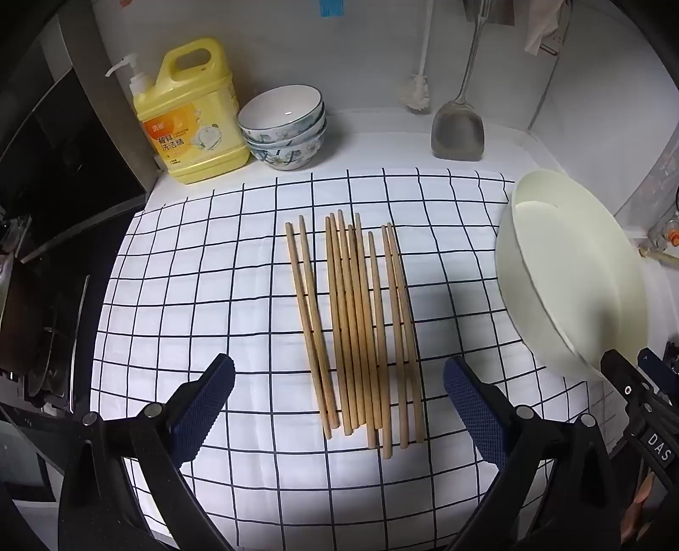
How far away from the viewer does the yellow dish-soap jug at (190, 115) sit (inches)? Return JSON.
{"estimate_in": 9.5}
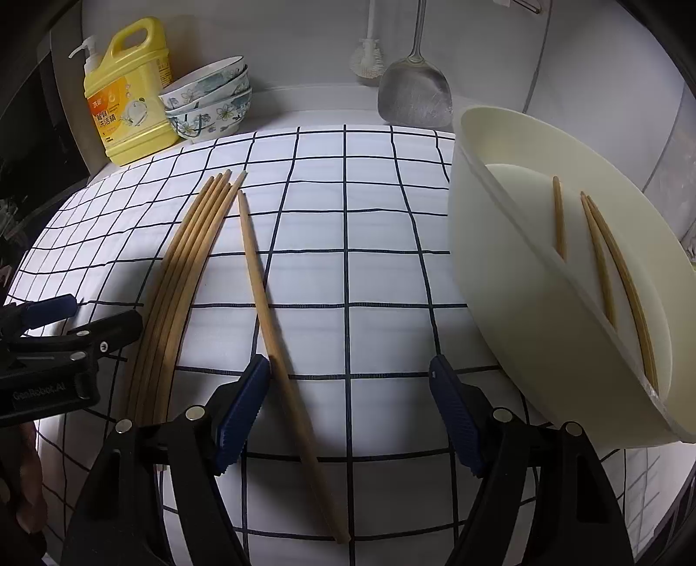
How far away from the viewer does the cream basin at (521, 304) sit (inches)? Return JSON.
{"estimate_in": 3.3}
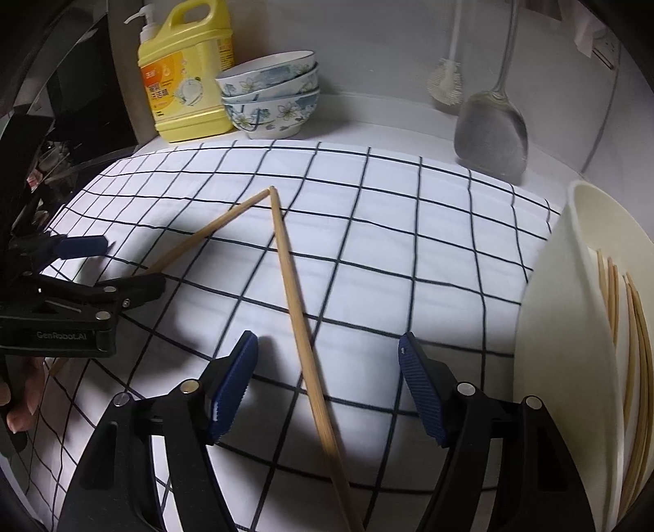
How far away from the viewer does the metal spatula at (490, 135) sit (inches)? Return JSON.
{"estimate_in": 7.6}
